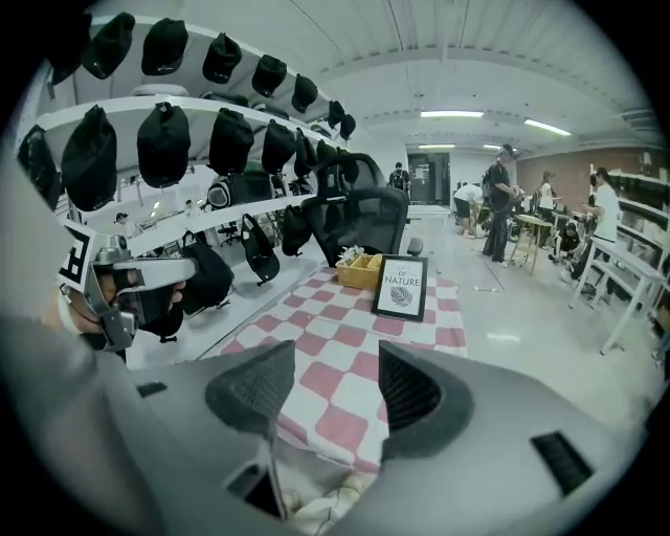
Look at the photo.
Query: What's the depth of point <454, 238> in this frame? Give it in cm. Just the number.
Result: 279.3
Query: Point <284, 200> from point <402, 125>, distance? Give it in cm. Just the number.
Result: 442.9
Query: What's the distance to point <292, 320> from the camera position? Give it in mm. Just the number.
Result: 488
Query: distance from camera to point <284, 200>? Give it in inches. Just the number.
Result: 28.3
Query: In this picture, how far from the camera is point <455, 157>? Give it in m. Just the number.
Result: 3.220
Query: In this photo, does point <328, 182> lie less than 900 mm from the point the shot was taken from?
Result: Yes.
